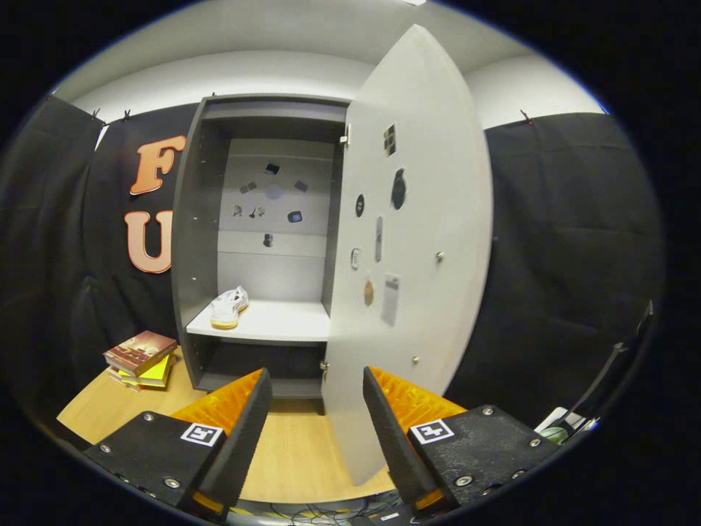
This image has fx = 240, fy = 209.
Query: How far into the scene is the single white shoe @ (x=229, y=307), counting from the camera?
Result: 443 mm
Query: Would you say the surface at (x=264, y=332) lies more than 280 mm from where the camera is? True or false?
Result: True
Query: For my depth test, please say which of the surface at (x=237, y=344) and the surface at (x=410, y=433) is the farther object.
Result: The surface at (x=237, y=344)
Query: Estimate the camera's range to the surface at (x=193, y=295).
Result: 474 mm
Query: Distance of the surface at (x=275, y=384) from the lens?
Result: 515 mm
Query: Of the two, the surface at (x=201, y=158) and the surface at (x=318, y=199), which one is farther back?
Result: The surface at (x=318, y=199)
